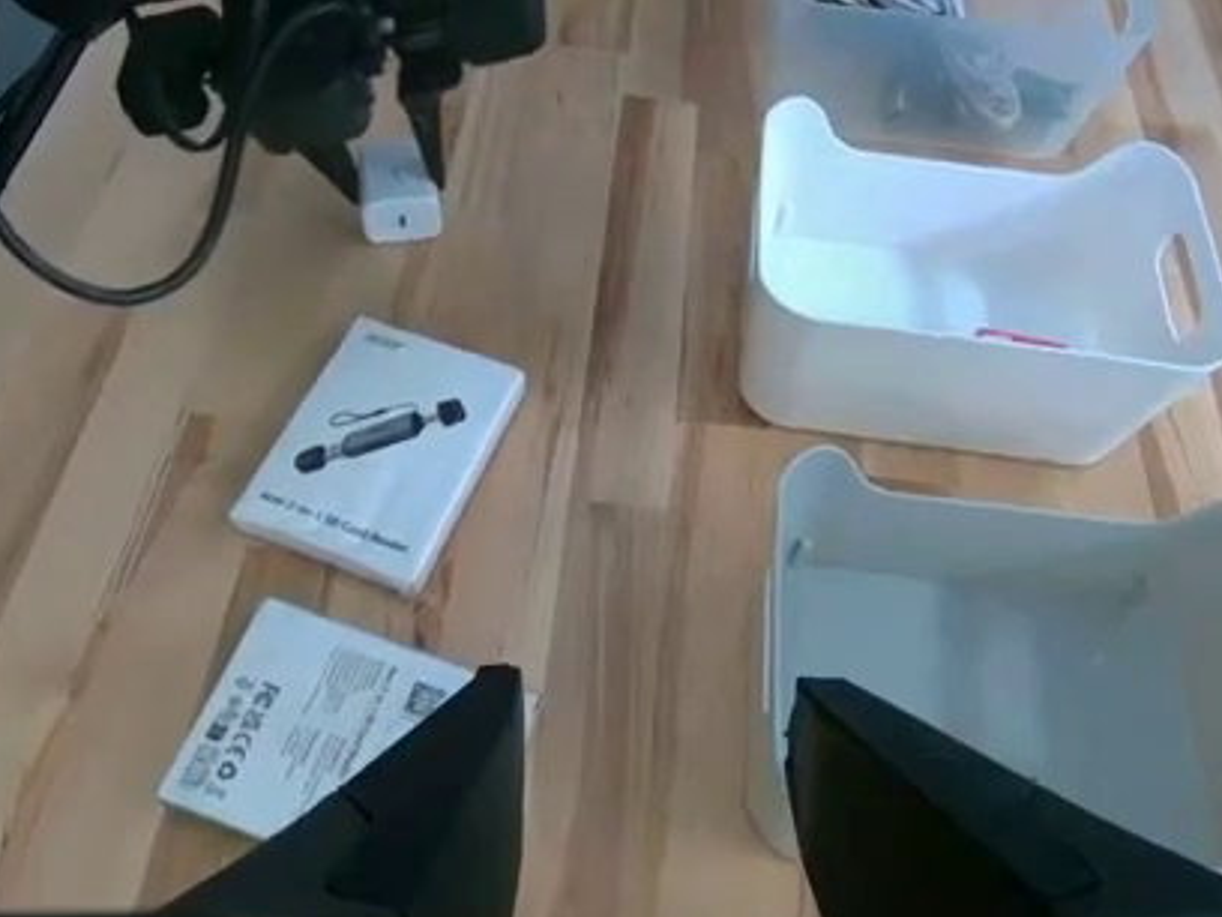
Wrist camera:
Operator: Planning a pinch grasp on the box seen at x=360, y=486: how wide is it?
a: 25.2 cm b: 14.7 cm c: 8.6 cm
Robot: c
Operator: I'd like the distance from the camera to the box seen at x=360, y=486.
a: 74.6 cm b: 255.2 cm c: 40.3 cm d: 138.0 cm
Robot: c
